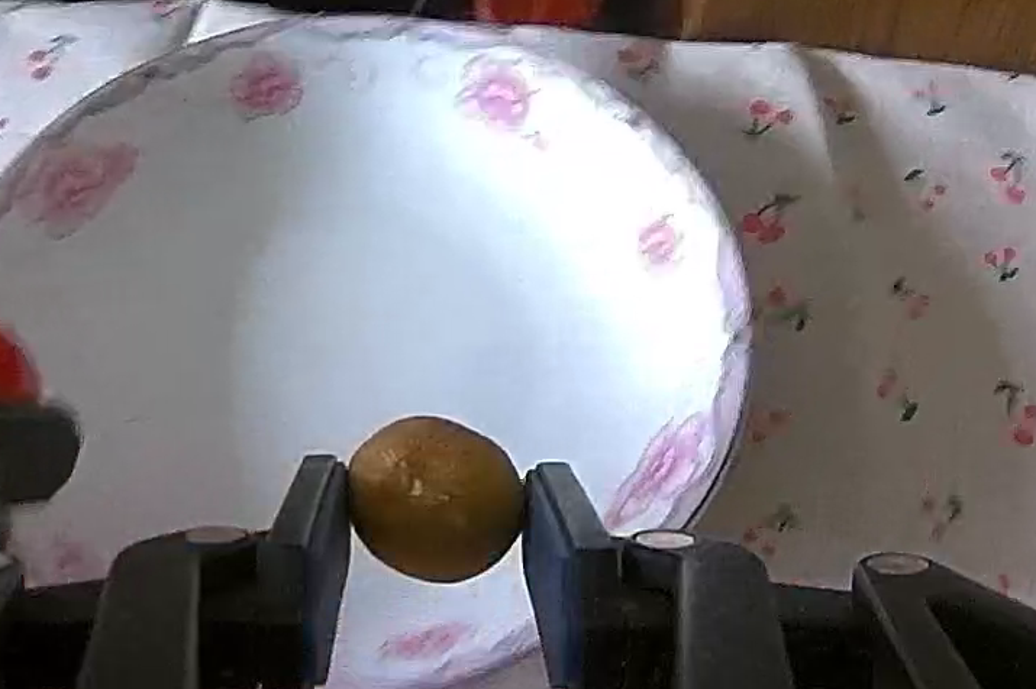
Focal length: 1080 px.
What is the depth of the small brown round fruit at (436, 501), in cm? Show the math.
Physical span ≈ 2.1 cm
Edge pixels: (433, 417), (440, 583)
Span in the image = √((440 − 433)² + (583 − 417)²) = 166 px
Depth = focal length × physical span ÷ span in the image = 1080 × 2.1 ÷ 166 = 13.7 cm
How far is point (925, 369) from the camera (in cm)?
24.7
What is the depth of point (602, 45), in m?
0.319
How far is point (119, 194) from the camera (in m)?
0.266
